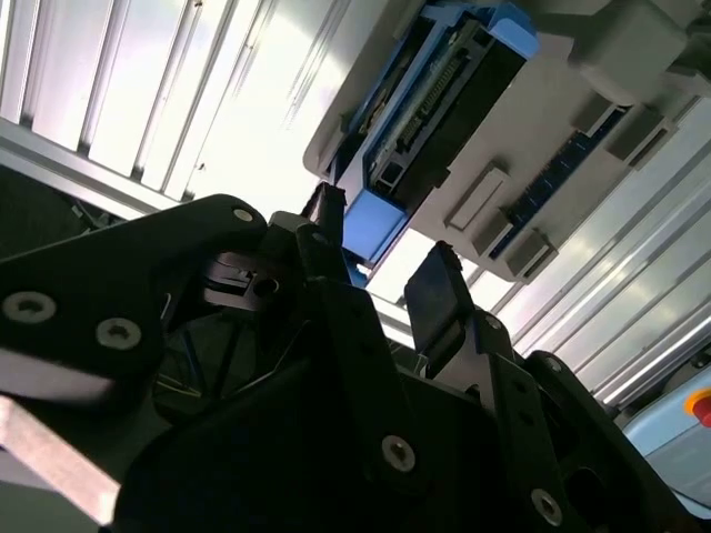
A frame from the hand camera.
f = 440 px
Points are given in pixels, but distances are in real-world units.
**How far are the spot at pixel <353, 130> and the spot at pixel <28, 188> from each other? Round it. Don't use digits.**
one hundred thirty centimetres

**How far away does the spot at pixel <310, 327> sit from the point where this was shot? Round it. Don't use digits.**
nine centimetres

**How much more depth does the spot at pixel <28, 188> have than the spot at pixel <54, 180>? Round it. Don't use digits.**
eighty-seven centimetres

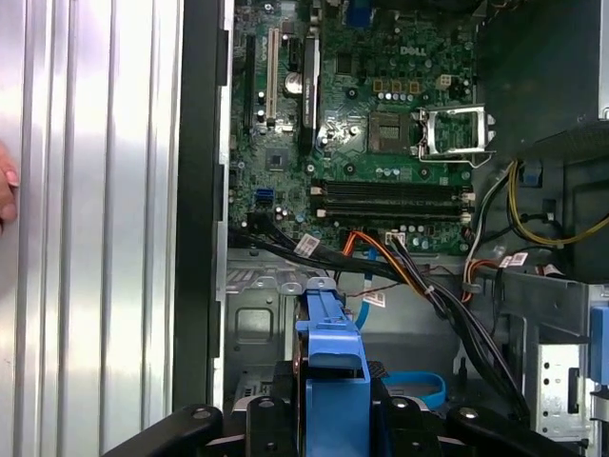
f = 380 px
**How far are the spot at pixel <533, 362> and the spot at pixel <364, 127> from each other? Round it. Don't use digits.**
twenty-five centimetres

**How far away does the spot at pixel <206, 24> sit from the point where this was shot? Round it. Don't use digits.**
twenty-one centimetres

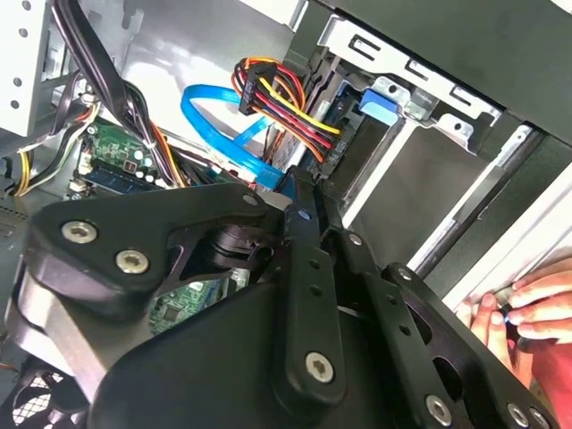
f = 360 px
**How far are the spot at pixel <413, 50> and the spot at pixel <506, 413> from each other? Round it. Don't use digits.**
twelve centimetres

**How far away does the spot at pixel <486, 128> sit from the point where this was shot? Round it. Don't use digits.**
fifteen centimetres

